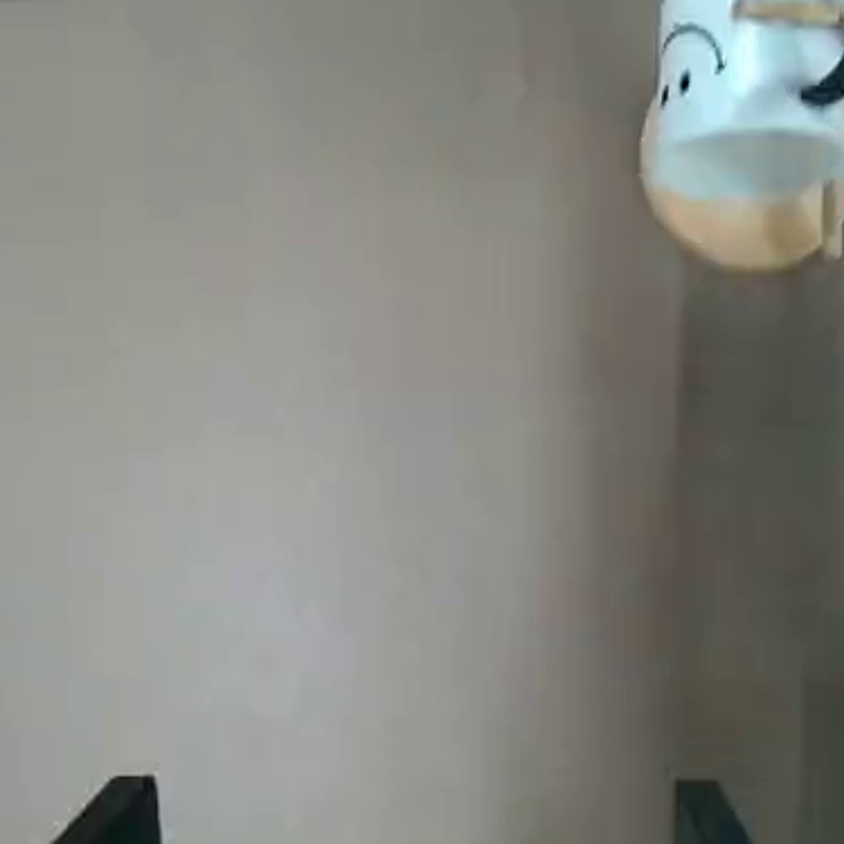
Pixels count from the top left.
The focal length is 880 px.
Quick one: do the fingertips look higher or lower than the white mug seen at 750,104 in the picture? lower
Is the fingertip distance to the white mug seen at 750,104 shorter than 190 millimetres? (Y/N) N
